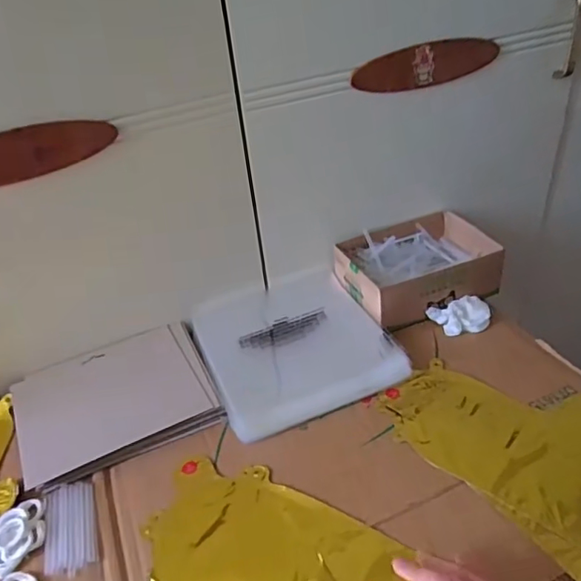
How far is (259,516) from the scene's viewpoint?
496 millimetres

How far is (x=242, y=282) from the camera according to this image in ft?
2.481

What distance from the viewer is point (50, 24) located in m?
0.665

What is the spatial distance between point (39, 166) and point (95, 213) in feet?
0.438

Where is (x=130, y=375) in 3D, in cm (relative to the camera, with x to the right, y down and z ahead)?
(-19.4, 10.3, 66.4)

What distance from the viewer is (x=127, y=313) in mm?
699

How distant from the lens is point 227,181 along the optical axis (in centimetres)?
73.6

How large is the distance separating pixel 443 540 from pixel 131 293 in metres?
0.459

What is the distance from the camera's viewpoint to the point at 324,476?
1.741 ft

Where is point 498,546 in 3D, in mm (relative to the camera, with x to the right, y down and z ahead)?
(172, 212, 453)

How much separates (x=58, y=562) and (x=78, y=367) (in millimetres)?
239

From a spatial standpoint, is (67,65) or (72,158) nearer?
(72,158)

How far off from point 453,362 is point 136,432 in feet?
1.219

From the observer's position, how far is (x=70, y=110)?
2.343 feet

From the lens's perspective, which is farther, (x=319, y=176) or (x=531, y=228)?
(x=531, y=228)

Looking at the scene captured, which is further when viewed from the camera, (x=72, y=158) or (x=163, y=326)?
(x=163, y=326)

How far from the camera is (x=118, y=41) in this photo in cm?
71.0

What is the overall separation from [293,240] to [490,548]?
1.432 ft

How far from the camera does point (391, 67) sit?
24.94 inches

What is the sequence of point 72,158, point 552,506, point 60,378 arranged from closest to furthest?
point 552,506
point 72,158
point 60,378

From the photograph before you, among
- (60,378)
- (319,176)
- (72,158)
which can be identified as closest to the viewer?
(72,158)

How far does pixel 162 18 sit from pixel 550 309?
122.1 centimetres

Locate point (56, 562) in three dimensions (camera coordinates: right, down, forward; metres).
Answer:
(-0.205, 0.238, 0.478)
